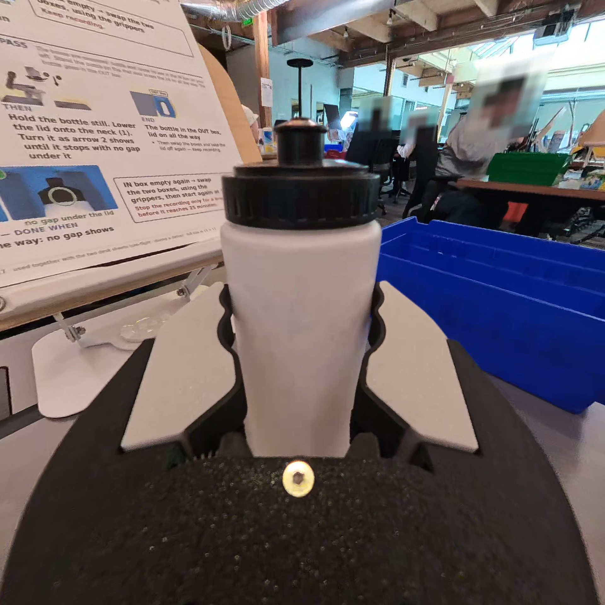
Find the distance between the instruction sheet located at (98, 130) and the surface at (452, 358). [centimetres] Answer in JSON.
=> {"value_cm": 29.8}
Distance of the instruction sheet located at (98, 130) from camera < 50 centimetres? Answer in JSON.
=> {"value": true}
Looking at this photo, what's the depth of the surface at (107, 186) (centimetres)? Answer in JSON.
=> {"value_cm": 20.8}
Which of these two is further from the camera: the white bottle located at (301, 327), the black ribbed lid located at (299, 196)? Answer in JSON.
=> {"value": "white bottle"}
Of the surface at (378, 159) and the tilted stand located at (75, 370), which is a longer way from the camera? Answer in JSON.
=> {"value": "surface at (378, 159)"}
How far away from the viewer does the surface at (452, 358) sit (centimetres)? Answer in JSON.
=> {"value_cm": 8.1}
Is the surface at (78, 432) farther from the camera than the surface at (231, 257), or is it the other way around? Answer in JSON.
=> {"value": "surface at (231, 257)"}
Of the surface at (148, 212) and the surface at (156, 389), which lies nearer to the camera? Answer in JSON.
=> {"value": "surface at (156, 389)"}
